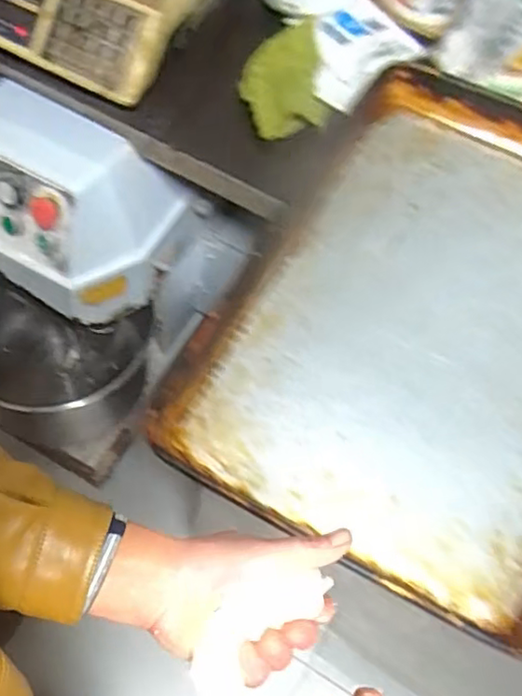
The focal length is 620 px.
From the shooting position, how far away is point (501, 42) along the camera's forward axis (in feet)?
2.78

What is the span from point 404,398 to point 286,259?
20.6cm

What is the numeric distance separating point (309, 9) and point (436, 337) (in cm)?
47.8

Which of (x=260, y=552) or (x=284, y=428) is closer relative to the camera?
(x=260, y=552)

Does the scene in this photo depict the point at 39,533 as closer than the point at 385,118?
Yes

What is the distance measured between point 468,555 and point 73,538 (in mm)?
414

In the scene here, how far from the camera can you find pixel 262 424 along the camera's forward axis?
63.3 cm

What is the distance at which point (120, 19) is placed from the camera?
0.81 metres

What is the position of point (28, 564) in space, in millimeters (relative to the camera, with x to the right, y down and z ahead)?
(-129, 121, 310)

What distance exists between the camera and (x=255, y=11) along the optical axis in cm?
99.3

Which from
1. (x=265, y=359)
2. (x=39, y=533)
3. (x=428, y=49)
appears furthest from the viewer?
(x=428, y=49)

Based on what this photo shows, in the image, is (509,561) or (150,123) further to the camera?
(150,123)

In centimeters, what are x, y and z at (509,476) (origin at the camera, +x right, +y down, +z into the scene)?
(23.9, 13.7, 64.3)

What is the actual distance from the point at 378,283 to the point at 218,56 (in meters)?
0.39

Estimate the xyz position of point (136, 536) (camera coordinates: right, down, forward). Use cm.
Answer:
(-7.3, 11.1, 33.7)

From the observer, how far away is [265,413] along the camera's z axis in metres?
0.64

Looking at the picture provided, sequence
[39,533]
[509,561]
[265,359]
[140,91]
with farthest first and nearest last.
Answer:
[140,91], [265,359], [509,561], [39,533]

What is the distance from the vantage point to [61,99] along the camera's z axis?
868 mm

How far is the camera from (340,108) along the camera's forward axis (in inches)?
34.27

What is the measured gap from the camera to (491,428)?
66.9 cm

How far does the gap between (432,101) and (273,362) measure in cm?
40.8

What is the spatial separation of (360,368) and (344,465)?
11.4 cm

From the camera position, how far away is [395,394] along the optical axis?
0.68 m
